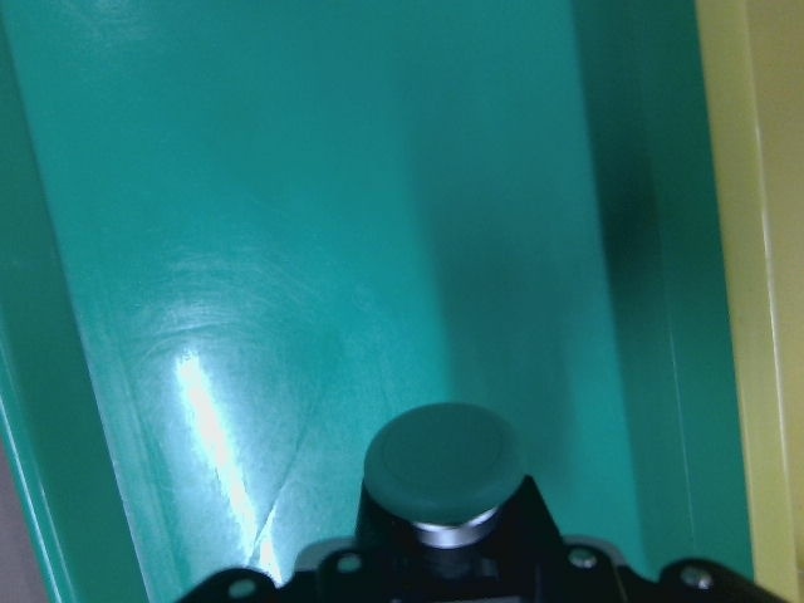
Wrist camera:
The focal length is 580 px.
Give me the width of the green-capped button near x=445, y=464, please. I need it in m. Around 0.040 m.
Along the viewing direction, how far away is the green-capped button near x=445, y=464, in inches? Around 5.7 in.
